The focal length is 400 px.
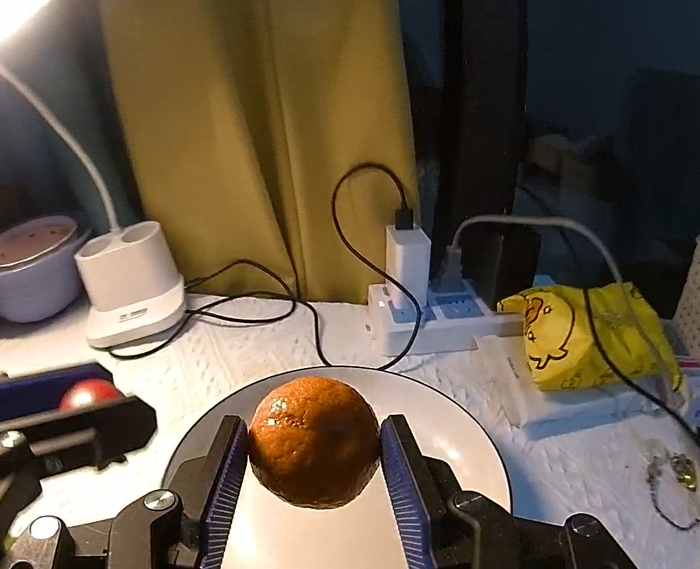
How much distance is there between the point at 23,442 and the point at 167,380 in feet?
0.726

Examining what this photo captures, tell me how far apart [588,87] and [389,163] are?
0.244m

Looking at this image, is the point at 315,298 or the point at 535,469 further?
the point at 315,298

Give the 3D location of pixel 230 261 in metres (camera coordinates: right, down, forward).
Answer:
(-0.117, -0.024, 0.380)

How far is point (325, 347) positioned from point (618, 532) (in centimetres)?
25.7

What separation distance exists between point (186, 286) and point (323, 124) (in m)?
0.209

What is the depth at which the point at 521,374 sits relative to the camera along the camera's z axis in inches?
10.13

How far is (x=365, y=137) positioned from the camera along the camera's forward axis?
0.939ft

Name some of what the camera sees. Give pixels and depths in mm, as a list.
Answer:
- white bowl [474,461]: 195 mm

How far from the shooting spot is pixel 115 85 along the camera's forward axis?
28.0 centimetres

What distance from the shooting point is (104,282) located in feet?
1.053

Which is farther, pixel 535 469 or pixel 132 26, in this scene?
pixel 132 26

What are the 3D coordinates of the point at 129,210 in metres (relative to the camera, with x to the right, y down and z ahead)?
(-0.215, -0.078, 0.349)

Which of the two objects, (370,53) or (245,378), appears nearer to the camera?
(370,53)

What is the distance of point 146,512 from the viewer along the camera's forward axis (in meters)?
0.065

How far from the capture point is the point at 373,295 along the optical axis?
1.125 ft

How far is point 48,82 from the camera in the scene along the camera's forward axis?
243 mm

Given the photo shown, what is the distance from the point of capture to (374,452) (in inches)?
4.66
